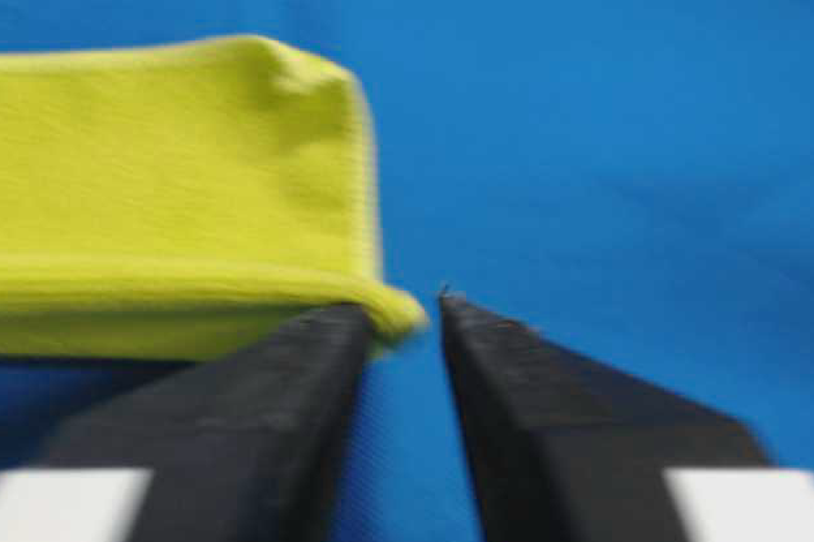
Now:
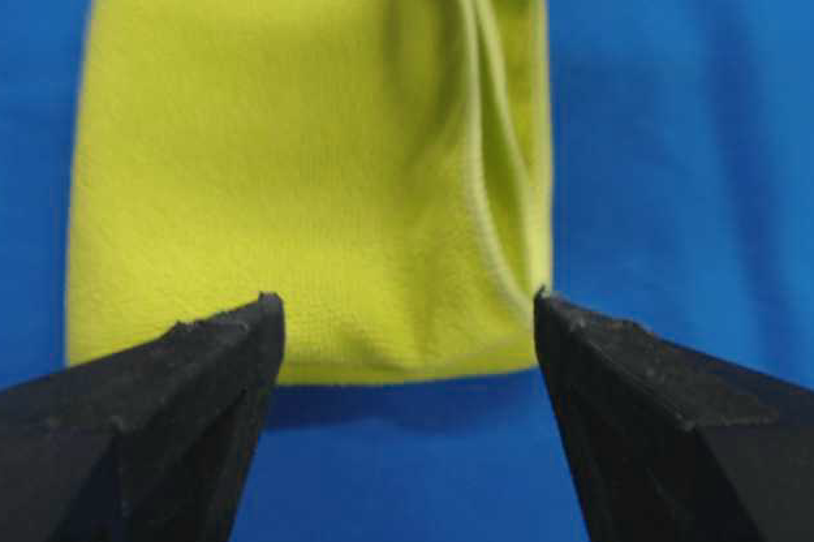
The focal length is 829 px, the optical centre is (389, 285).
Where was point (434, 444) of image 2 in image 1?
out of view
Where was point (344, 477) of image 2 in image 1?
out of view
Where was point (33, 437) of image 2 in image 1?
on the gripper
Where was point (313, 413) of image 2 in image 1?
out of view
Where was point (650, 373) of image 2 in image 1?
on the gripper
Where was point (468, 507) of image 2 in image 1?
out of view
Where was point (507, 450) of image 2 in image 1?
out of view
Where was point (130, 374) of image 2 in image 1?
on the gripper
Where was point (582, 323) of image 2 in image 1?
on the gripper
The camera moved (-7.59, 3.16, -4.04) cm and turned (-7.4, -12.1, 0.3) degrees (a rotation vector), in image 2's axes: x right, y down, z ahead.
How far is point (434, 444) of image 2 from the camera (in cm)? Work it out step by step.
In image 1: out of view, so can't triangulate
Depth by eye: about 24.4 cm
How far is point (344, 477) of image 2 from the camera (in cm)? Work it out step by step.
In image 1: out of view, so can't triangulate
Depth by eye: about 24.4 cm
